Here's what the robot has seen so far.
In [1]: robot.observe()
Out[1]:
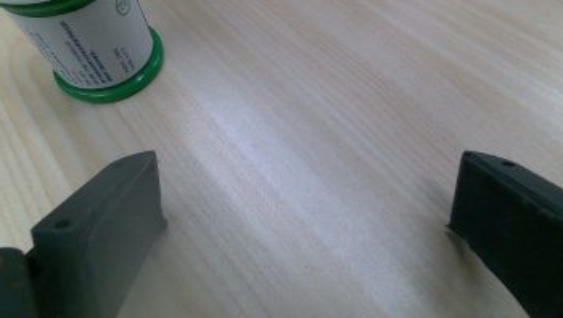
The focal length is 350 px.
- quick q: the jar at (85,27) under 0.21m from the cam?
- yep
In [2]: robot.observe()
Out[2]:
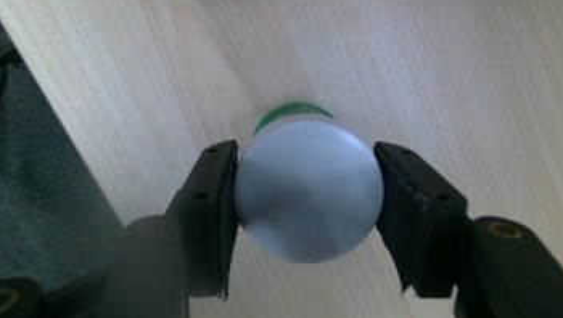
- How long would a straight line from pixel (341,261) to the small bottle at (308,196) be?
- 0.096m
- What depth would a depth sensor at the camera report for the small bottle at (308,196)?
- 0.089m
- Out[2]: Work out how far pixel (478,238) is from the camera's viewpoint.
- 0.066m
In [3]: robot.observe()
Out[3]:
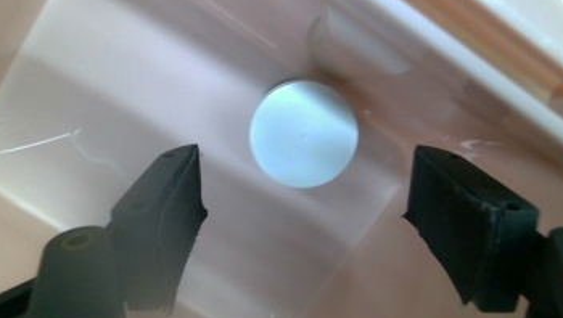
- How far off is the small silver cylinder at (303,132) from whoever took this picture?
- 0.130m
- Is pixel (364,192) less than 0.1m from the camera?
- nope
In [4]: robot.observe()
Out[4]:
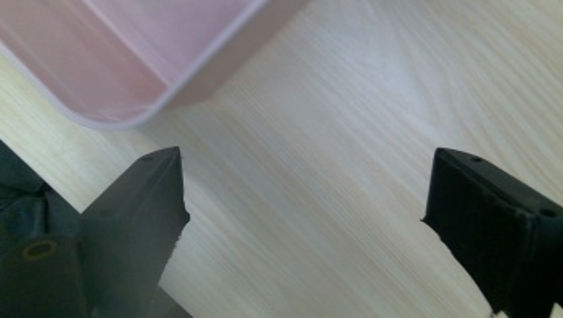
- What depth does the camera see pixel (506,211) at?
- 0.071m
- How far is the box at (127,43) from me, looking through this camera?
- 0.239m
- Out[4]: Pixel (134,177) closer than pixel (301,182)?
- yep
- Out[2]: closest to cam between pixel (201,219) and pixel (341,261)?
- pixel (201,219)
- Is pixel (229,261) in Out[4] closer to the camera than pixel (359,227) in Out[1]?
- nope
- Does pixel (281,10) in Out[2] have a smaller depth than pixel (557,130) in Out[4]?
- yep
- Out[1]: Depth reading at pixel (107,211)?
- 0.065m
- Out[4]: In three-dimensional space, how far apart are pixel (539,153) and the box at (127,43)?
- 0.308m
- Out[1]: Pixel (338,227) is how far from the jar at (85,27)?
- 0.093m
